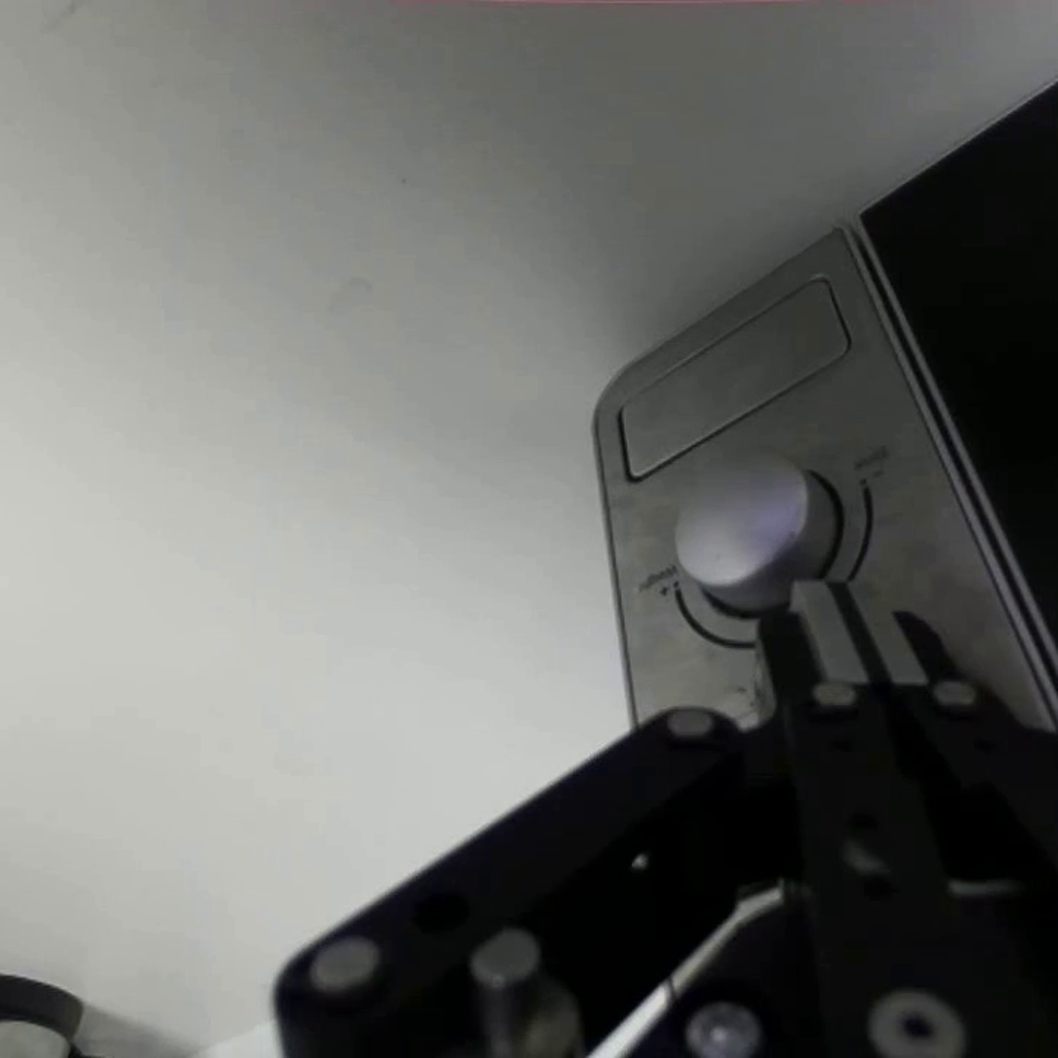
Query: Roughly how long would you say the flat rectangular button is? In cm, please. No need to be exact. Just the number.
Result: 6
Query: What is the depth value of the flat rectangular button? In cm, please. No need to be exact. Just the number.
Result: 23
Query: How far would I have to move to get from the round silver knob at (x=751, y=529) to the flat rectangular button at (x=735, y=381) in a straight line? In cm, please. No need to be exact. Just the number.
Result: 5
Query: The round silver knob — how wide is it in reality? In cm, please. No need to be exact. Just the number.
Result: 3
